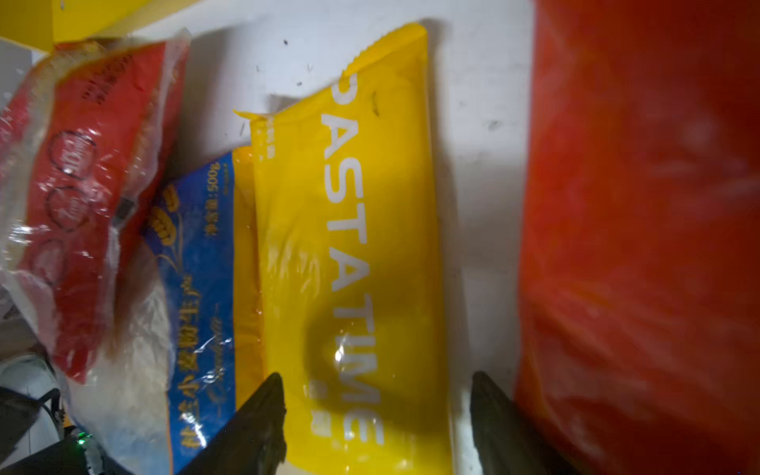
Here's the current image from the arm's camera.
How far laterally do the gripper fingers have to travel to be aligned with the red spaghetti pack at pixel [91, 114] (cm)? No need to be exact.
left by 14 cm
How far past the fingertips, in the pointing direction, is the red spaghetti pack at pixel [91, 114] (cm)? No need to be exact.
7 cm
